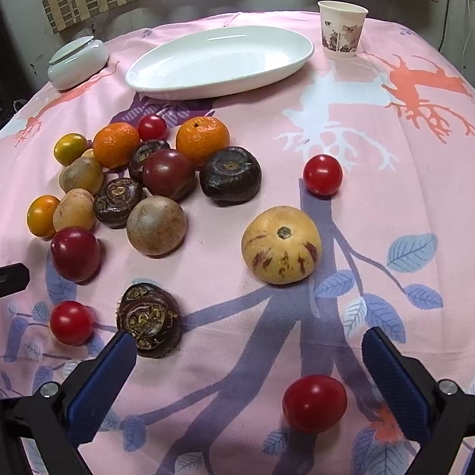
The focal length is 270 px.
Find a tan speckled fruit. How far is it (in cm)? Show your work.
Pixel: (281, 246)
Edges: (246, 263), (316, 228)
Size in pixels = sqrt((316 - 246)^2 + (263 - 228)^2) = 78 px
True size ≈ 4.4 cm
Depth = focal length * true size / size in pixels = 270 * 4.4 / 78 = 15.2 cm
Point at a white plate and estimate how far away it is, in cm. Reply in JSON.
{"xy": [223, 61], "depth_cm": 32.0}
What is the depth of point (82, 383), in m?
0.066
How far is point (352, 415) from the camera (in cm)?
12.2
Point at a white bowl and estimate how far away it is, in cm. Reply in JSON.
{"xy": [83, 57], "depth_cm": 35.0}
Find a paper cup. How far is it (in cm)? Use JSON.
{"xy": [338, 28], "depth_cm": 26.3}
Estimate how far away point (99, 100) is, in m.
0.318
